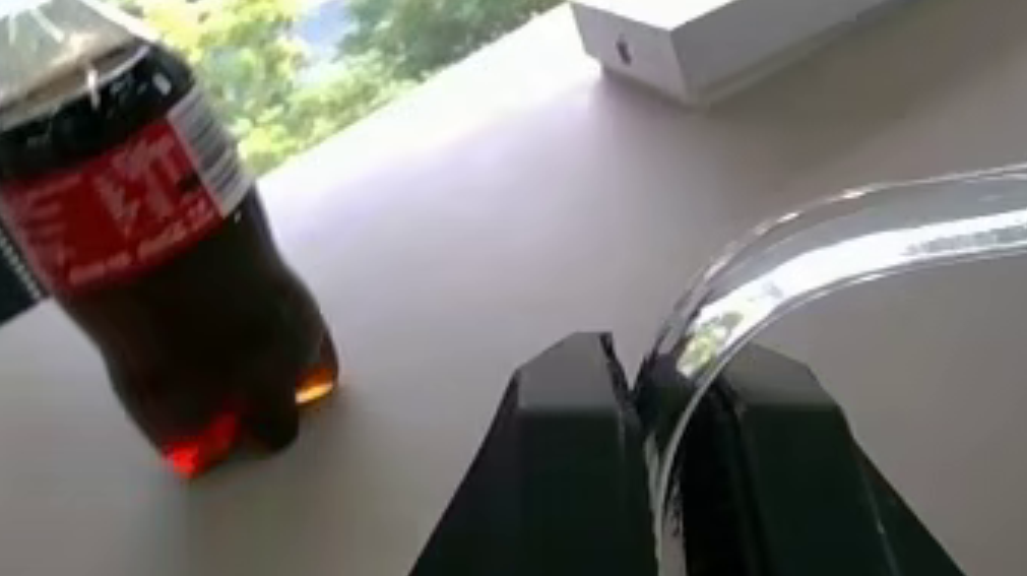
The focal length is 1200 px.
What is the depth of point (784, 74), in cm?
39.7
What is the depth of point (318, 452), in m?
0.305
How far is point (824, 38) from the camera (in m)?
0.411
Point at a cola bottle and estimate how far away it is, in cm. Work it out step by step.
Pixel: (111, 172)
Edge pixels: (16, 238), (217, 123)
Size in pixels = sqrt((217 - 16)**2 + (238 - 123)**2) = 232 px
Actual size ~ 5.4 cm
Distance from the camera = focal length * actual size / size in pixels = 1200 * 5.4 / 232 = 27.9 cm
